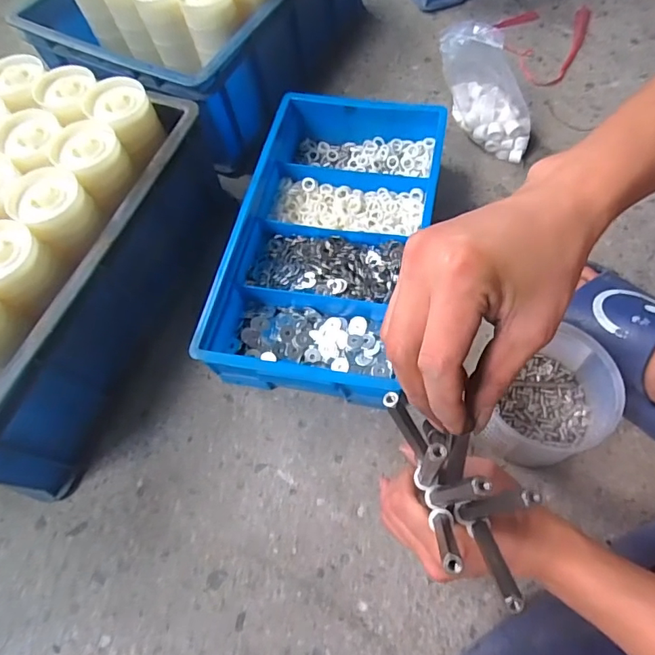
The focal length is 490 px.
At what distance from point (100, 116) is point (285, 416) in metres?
0.34

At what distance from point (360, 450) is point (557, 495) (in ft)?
0.61

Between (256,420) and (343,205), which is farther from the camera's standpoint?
(343,205)

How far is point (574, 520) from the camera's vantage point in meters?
0.44

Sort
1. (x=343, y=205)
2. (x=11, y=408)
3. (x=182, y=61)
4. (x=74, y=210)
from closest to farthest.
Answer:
(x=11, y=408)
(x=74, y=210)
(x=343, y=205)
(x=182, y=61)

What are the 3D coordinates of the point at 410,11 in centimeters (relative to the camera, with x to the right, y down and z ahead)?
(13.6, -51.7, 77.0)

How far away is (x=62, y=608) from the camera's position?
1.521 ft

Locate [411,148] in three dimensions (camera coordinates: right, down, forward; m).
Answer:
(0.104, -0.221, 0.587)

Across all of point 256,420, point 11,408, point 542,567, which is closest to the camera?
point 542,567

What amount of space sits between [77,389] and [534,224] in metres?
0.43

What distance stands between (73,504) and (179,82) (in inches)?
17.47

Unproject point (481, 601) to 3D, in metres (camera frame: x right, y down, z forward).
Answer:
(0.131, 0.229, 0.415)

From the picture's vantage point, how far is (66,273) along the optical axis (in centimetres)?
47.1

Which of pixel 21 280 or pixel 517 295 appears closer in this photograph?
pixel 517 295

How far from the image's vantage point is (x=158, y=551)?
1.555ft

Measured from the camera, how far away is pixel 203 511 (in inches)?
18.93

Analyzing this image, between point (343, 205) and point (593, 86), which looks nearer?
point (343, 205)

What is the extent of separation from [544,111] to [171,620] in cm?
72.8

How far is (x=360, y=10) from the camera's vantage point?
2.413 feet

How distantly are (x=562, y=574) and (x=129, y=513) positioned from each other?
38.3 cm

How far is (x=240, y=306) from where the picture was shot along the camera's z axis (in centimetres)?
52.5

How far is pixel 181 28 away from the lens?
0.58 metres

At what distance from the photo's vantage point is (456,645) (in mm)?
407
